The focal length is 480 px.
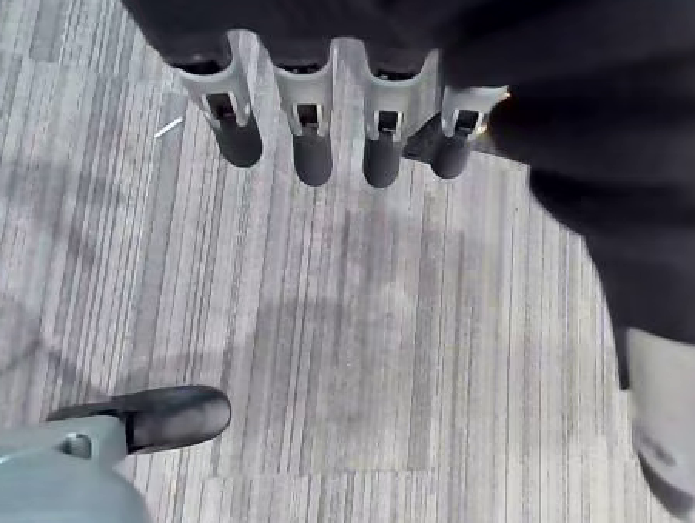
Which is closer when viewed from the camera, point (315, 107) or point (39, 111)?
point (315, 107)

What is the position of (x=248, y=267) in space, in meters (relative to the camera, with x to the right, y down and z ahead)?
(-0.121, 0.008, 0.596)

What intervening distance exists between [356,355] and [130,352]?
26.7 centimetres

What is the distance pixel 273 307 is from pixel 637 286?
547 mm

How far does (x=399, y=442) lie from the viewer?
24.76 inches

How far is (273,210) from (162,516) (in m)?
0.38

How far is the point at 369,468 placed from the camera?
61.5 centimetres

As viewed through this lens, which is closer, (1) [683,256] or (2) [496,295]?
(1) [683,256]

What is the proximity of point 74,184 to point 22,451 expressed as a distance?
385mm

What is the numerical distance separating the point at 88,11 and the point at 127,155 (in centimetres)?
17.6

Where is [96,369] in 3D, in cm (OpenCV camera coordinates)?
(-27.9, 12.1, 54.7)

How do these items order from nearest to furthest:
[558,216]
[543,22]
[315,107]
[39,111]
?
[543,22], [558,216], [315,107], [39,111]

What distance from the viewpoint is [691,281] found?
6.8 cm

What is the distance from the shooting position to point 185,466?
1.852 ft

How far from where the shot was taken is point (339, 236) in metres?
0.63

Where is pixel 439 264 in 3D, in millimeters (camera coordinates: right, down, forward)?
(129, 5, 666)

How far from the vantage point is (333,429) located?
607 millimetres

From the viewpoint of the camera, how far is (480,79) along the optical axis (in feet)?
0.24

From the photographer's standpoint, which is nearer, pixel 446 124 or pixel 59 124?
pixel 446 124

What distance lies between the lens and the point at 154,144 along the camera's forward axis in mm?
582

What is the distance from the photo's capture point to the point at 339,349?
24.29 inches

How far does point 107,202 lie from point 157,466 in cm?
30.7

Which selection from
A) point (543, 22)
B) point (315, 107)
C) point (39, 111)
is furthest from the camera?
point (39, 111)
